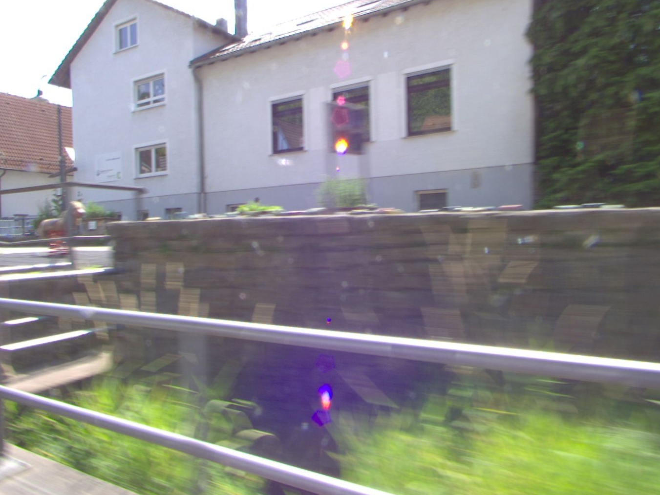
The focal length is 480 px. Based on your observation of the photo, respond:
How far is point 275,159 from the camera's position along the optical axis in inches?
654

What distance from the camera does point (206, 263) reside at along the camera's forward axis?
14.0ft

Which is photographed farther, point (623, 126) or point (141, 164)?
point (141, 164)

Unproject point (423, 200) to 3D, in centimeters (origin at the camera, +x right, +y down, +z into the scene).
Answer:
(273, -131, 1395)

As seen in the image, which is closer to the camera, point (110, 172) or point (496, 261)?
point (496, 261)

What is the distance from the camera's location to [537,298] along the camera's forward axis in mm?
3857

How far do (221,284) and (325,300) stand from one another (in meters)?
0.95

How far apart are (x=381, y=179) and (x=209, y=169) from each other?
7.33 m

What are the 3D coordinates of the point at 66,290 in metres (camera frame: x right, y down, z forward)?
(-2.65, 0.41, 4.83)

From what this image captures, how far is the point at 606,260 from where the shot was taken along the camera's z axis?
12.6 feet

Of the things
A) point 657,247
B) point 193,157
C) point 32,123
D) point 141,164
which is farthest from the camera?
point 32,123

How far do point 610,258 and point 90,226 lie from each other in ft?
44.9

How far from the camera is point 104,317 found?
5.22 meters

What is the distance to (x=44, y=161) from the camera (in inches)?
1079

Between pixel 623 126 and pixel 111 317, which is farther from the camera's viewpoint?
pixel 623 126

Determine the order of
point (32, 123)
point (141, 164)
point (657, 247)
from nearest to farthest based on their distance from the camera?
point (657, 247)
point (141, 164)
point (32, 123)

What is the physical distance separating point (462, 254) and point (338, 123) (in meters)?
2.02

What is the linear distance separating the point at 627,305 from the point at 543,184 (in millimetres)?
9006

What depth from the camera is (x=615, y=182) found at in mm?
10617

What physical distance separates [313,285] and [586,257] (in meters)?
2.22

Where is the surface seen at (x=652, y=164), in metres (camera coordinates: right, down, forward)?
(6.45, -1.59, 9.59)

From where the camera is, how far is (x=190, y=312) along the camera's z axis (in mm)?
4284

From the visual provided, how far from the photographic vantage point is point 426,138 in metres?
13.7
